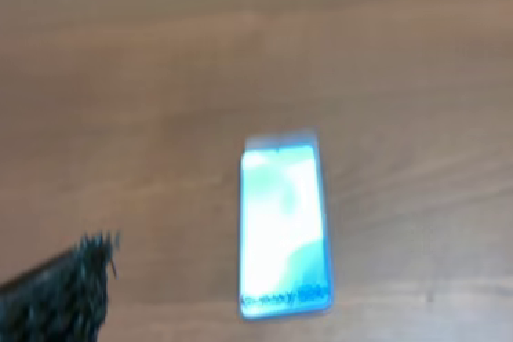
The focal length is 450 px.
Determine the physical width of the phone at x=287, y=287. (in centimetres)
7.5 centimetres.
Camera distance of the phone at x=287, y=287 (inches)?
14.2 inches.
